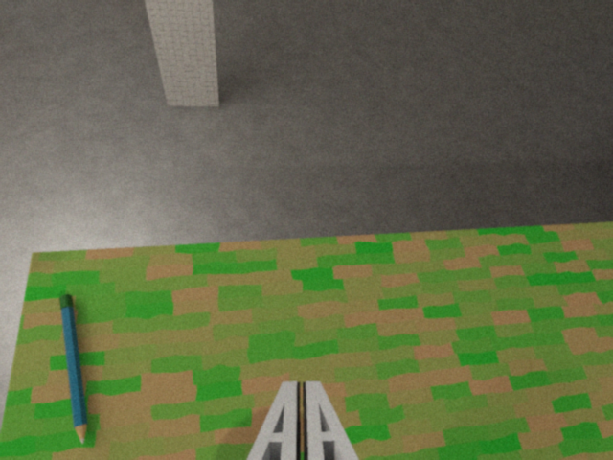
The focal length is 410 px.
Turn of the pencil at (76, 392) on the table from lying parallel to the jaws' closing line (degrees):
72
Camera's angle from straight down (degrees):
28
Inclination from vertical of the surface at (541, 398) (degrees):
90
